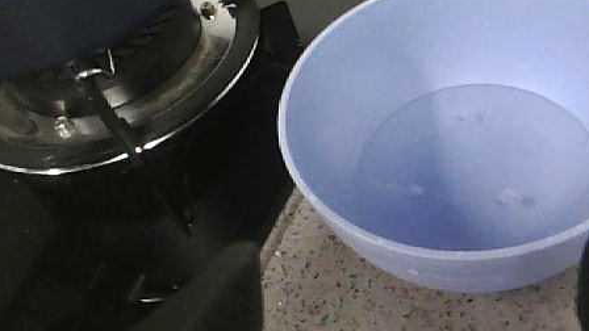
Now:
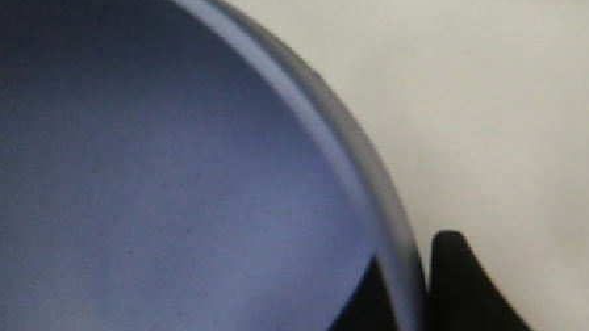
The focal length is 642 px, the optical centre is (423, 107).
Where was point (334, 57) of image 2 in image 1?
out of view
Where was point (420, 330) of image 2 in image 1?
on the gripper
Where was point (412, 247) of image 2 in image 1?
on the gripper
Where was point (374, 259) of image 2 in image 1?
on the gripper
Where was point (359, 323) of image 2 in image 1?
on the gripper
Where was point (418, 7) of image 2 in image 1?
out of view
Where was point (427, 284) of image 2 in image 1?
on the gripper
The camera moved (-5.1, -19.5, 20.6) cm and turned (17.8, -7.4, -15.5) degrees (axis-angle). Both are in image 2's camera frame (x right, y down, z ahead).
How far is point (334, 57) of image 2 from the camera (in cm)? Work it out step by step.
Same point in image 1: out of view, so can't triangulate
Depth by eye ≈ 40.5 cm
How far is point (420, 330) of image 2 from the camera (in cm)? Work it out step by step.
Same point in image 1: it moves with the camera, so can't triangulate
Depth by eye ≈ 10.2 cm
